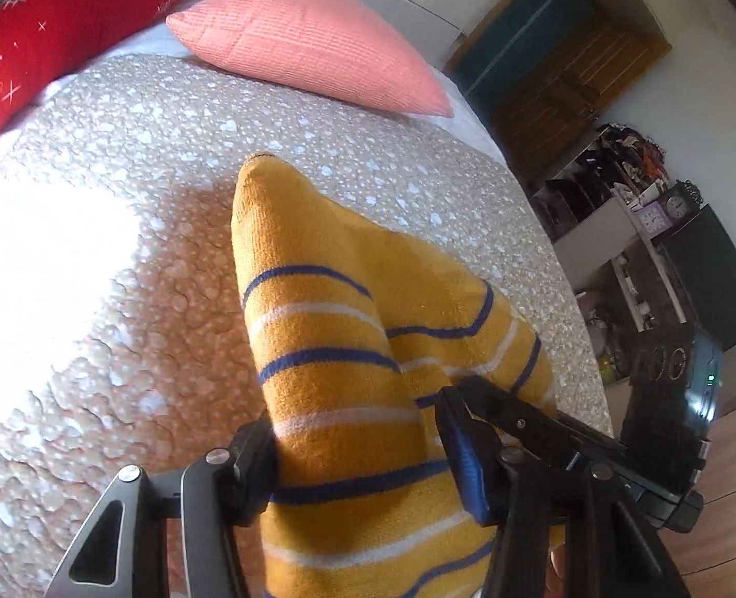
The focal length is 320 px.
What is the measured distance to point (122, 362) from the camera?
0.151 m

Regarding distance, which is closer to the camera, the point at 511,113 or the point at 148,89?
the point at 148,89

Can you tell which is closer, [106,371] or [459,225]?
[106,371]

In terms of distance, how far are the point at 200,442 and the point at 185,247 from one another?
140 millimetres

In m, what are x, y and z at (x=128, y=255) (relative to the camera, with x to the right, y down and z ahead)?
(-0.174, -0.034, 0.182)

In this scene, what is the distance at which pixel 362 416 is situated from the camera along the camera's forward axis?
91mm

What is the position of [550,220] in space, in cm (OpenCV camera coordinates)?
(132.3, -58.1, 198.5)

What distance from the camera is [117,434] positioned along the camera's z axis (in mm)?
130

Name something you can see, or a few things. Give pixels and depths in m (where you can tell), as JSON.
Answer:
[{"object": "red pillow", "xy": [49, 32]}, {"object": "beige spotted bedspread", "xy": [163, 135], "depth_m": 0.241}, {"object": "pink pillow", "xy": [313, 42], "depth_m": 0.307}, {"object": "yellow knit sweater", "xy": [318, 295]}, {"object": "dark screen", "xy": [710, 280]}]

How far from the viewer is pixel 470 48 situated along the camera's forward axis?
78.59 inches

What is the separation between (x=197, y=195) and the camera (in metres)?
0.234

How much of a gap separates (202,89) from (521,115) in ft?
9.522

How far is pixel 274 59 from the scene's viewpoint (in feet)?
1.047

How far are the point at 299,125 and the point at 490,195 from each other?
13.28 inches

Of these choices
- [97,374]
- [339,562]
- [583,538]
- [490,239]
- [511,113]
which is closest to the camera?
[583,538]

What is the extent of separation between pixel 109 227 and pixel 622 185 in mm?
2287

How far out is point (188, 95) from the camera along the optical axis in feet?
0.932

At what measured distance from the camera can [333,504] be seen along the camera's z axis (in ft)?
0.255
